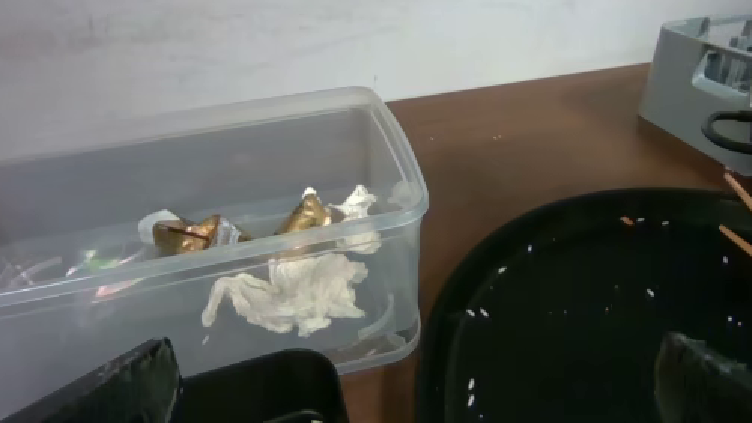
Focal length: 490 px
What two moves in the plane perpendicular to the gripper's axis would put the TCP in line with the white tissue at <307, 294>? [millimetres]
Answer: 62 millimetres left, 99 millimetres down
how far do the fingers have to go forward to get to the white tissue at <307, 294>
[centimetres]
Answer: around 14.7 centimetres
